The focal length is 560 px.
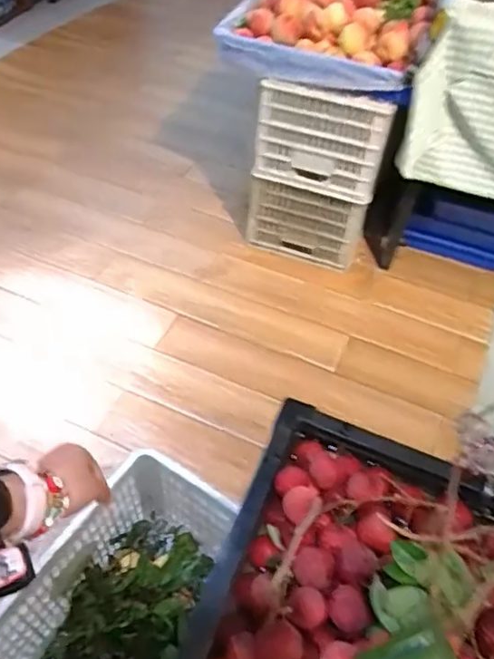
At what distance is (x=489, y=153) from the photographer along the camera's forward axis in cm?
127.9

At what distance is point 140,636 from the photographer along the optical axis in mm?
931

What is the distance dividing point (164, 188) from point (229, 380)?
0.787 metres

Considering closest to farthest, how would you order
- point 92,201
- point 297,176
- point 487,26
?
point 487,26 < point 297,176 < point 92,201

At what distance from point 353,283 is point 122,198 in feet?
2.671

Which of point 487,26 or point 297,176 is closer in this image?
point 487,26

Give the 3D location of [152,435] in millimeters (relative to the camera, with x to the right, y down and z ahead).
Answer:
(-228, 256, 1349)

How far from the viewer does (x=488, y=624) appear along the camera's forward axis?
0.405 metres

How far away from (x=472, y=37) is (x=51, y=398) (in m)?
1.218

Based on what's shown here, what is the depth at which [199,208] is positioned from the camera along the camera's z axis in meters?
1.827

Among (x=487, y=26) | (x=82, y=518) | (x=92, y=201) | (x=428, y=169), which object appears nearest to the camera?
(x=82, y=518)

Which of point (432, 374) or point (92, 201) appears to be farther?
point (92, 201)

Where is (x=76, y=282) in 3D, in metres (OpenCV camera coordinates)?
(-0.497, -0.138, 1.613)

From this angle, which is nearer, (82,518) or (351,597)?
(351,597)

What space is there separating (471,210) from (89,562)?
4.164 ft

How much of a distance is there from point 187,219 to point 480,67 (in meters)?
0.958

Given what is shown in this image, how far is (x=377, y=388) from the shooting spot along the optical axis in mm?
1449

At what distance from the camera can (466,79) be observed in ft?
3.874

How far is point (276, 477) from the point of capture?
20.16 inches

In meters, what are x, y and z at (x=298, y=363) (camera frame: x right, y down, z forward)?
(0.137, 0.089, 1.505)

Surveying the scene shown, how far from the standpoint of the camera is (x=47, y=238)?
165.9 centimetres

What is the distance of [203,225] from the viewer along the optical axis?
5.940ft

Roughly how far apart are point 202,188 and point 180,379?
0.716 m
